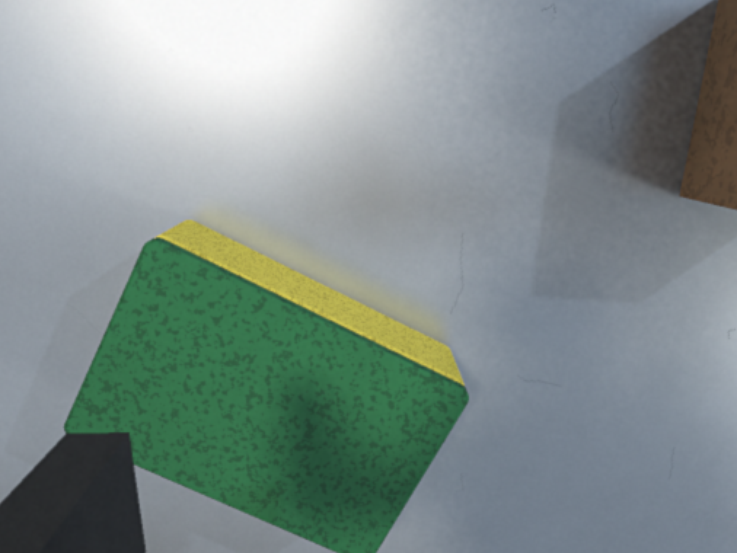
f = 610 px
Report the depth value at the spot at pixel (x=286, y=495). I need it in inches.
7.2

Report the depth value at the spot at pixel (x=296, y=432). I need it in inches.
7.0

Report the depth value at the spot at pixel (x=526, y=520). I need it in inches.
9.1

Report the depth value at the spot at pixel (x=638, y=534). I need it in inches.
9.2

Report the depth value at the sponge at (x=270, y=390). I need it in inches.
6.9

